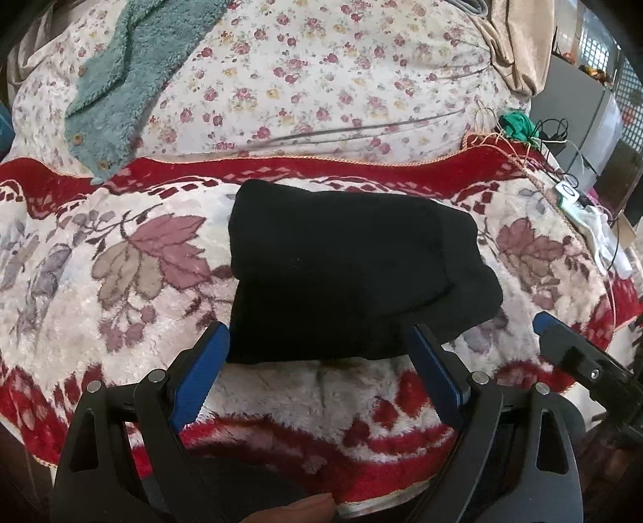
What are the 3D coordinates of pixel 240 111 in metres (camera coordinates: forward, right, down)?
(0.377, -0.143, -0.277)

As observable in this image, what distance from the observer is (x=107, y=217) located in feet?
0.79

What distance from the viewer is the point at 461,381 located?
0.224ft

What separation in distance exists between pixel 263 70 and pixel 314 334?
0.47 meters

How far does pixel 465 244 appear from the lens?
201mm

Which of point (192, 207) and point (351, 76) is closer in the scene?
point (192, 207)

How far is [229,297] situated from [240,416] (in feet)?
0.32

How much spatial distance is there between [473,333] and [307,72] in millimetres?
507

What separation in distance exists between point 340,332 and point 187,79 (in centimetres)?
51.1

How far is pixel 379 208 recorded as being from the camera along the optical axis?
0.20m

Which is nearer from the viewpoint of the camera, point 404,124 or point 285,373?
point 285,373

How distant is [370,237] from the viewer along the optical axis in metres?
0.18

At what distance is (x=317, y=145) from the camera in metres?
0.43

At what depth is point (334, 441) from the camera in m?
0.14

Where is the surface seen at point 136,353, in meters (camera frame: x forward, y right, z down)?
(0.146, -0.142, 0.070)

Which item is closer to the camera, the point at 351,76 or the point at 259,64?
the point at 259,64

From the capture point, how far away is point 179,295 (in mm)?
187

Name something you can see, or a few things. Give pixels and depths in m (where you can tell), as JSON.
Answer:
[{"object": "floral quilt", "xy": [321, 81], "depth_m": 0.389}, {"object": "black pants", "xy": [349, 274], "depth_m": 0.166}, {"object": "green cloth", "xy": [516, 122]}, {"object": "teal fleece garment", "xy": [117, 81]}]
